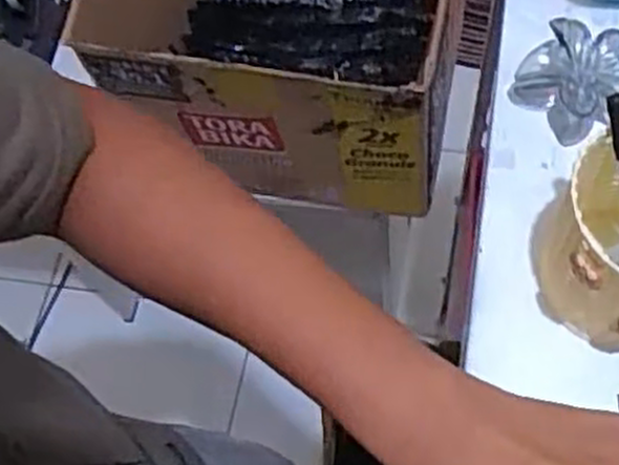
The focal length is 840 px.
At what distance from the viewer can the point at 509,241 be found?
47.0 centimetres

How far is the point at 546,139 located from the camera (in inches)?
19.48

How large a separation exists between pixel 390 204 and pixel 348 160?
8.7 cm

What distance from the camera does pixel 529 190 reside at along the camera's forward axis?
482 millimetres

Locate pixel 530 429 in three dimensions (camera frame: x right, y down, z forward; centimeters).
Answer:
(10.2, 9.0, 38.3)

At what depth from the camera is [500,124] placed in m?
0.503

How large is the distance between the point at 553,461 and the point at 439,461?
0.051 meters

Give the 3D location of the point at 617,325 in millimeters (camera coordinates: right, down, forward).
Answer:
(150, 46, 399)

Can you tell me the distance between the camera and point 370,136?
0.756 meters

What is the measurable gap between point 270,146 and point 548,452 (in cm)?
49.5

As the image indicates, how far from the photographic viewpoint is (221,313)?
17.27 inches

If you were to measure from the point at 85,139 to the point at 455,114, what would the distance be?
4.125ft

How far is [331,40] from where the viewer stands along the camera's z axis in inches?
37.25

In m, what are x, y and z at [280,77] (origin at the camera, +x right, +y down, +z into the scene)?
(-0.022, -0.127, 0.689)

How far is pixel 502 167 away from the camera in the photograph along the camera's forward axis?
493mm

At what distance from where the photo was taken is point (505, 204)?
0.480 meters

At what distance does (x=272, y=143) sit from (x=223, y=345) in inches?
34.68

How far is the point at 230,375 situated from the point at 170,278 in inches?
46.84
